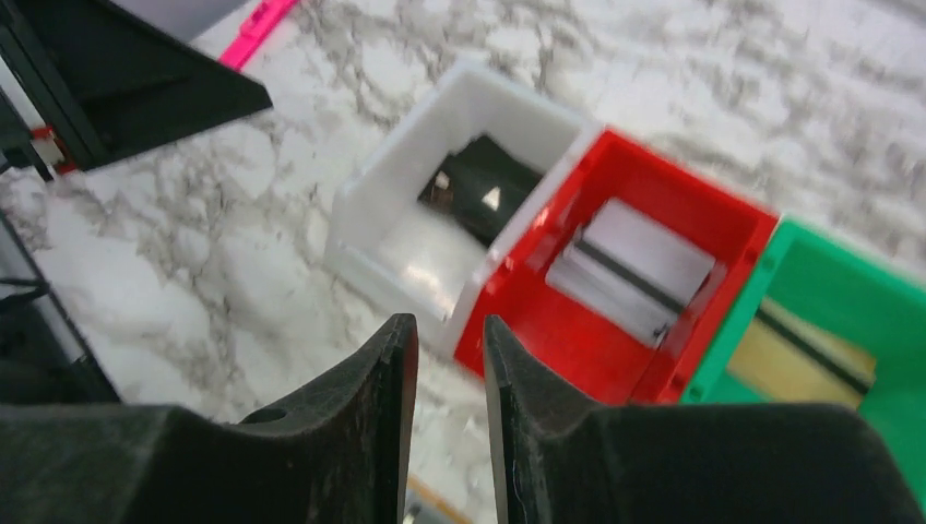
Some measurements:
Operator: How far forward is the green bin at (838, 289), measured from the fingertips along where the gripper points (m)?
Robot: Along where the gripper points, the separation between its tips and the green bin at (838, 289) is 0.088 m.
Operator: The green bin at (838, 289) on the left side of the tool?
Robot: No
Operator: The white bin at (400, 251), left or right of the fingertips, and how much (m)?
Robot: The side offset from the fingertips to the white bin at (400, 251) works out to 0.047 m left.
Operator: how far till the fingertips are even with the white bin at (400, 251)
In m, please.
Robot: Moving straight along its axis, the tool tip reaches the level of the white bin at (400, 251) after 0.172 m.
